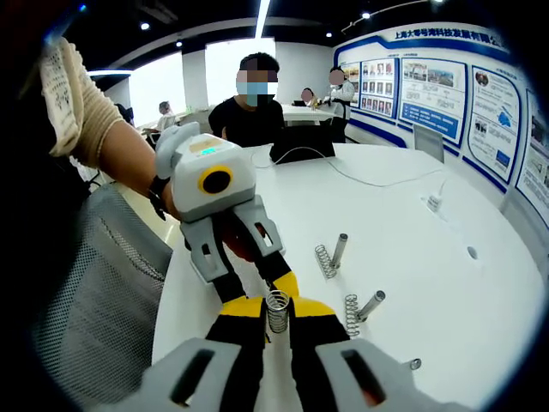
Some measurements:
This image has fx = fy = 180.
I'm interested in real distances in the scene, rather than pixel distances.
Q1. how far the spot at x=137, y=223 from the spot at x=149, y=129
No need to be exact.
A1. Close to 392 centimeters.

Q2. quick q: the spot at x=181, y=89 farther from cam than the spot at x=389, y=238? (yes/no)
A2. yes

Q3. Depth to the spot at x=293, y=78, please. No need to be exact.
A3. Around 352 centimeters.

Q4. distance from camera to the spot at x=298, y=166? No need to be exact.
A4. It's roughly 53 centimeters from the lens.

Q5. What distance separates the spot at x=137, y=223 from the camera? No need to be exact.
A5. Maybe 22 centimeters.

Q6. Can you tell me whether the spot at x=149, y=129 or the spot at x=362, y=268 is closer to the camera?
A6. Closer: the spot at x=362, y=268

Q7. Let me check the distance from the spot at x=389, y=238 to the spot at x=362, y=268. No need to be exact.
A7. About 9 centimeters apart.

Q8. Distance between the spot at x=181, y=89 and the spot at x=298, y=166 please
No need to be exact.
A8. It's about 447 centimeters.

